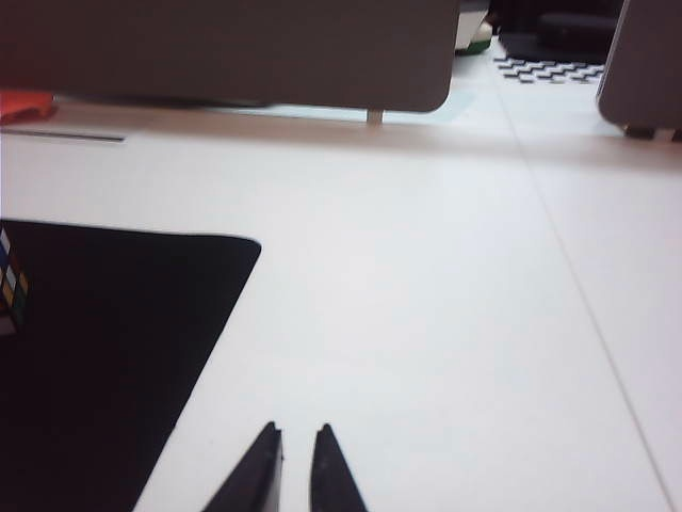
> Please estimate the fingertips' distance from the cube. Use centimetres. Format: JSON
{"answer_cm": 33.4}
